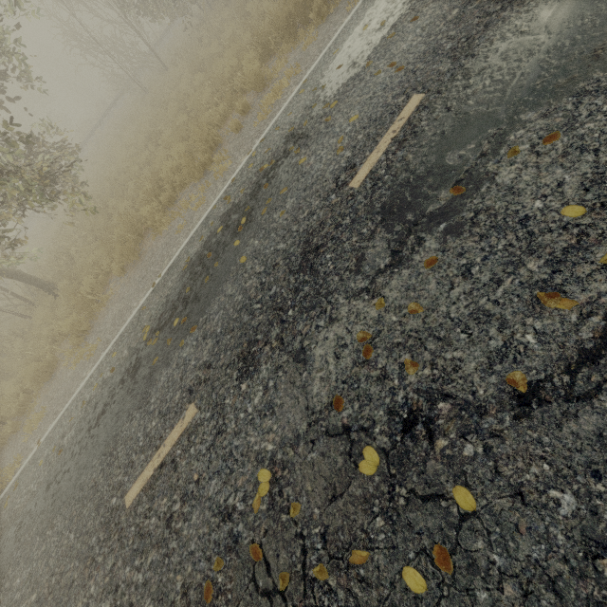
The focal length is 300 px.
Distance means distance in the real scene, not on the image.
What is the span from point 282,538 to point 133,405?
3334 millimetres

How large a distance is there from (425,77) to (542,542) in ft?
16.3

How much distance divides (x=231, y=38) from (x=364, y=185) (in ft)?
40.1

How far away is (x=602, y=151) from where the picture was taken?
2.44 metres

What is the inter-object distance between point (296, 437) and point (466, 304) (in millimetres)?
1941

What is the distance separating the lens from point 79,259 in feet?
38.3

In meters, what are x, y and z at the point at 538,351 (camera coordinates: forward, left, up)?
(2.14, -1.66, -0.34)

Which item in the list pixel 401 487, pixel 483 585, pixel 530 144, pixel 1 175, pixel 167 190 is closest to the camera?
pixel 483 585

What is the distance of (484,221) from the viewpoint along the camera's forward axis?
274 cm

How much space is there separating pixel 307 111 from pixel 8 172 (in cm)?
665

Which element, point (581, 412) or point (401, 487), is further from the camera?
point (401, 487)

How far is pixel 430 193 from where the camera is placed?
10.5ft

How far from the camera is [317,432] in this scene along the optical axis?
280 cm

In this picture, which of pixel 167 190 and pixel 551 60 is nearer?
pixel 551 60

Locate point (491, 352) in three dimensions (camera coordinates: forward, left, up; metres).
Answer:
(2.30, -1.42, -0.37)

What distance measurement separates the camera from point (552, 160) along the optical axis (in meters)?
2.63

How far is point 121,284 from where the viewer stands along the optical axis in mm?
8172

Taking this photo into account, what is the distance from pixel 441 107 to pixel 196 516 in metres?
5.35

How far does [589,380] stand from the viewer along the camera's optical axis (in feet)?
6.36

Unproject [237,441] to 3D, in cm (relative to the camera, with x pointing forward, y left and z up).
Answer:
(327, 71, -149)

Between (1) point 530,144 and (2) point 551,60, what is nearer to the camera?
(1) point 530,144

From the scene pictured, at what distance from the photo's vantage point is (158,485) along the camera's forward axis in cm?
366

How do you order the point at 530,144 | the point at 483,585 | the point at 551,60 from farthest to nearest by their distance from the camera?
the point at 551,60
the point at 530,144
the point at 483,585
